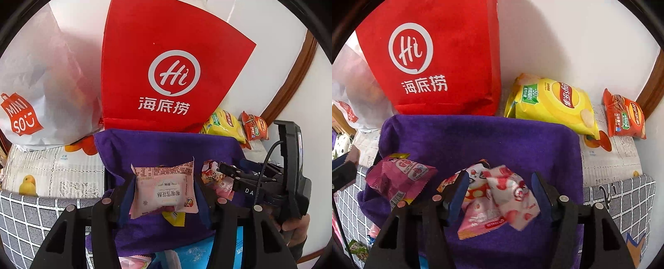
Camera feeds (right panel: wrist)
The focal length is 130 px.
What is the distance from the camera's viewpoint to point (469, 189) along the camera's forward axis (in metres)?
0.120

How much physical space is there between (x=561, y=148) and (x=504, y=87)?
18.0cm

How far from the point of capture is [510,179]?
124 mm

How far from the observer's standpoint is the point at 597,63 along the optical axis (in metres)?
0.184

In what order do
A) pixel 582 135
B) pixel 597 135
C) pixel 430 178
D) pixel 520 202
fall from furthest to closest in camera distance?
pixel 582 135 → pixel 597 135 → pixel 430 178 → pixel 520 202

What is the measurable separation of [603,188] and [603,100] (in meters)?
0.252

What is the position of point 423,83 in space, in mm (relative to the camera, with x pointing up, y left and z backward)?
(87, 116, -153)

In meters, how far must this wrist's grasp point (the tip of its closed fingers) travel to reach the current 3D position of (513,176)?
0.013

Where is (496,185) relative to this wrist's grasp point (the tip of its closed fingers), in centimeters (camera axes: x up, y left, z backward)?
(-0.7, 0.5, 0.9)

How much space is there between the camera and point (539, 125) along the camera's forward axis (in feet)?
0.593

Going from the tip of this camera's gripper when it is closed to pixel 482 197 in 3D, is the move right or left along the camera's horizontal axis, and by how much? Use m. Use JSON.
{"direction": "left", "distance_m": 0.019}

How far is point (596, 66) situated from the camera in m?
0.192

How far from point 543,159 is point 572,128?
8.0 cm

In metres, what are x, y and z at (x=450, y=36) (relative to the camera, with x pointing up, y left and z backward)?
(0.113, 0.053, -0.095)

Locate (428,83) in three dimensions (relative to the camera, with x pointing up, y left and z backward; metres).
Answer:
(0.085, 0.106, -0.154)

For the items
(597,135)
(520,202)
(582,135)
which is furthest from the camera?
(582,135)

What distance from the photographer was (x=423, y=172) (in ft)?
0.464

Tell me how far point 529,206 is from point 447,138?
158 mm

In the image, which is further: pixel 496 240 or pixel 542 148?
pixel 542 148

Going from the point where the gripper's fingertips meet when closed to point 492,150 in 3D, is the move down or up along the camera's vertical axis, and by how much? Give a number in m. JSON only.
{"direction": "up", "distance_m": 0.021}

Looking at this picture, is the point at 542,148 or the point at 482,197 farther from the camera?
the point at 542,148

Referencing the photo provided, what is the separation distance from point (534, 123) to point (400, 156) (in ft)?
0.664

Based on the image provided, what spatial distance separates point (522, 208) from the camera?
4.35 inches

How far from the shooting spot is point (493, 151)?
0.615 feet

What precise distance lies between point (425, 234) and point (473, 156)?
14.4 centimetres

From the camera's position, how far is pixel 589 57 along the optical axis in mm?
180

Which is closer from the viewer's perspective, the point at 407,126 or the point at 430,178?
the point at 430,178
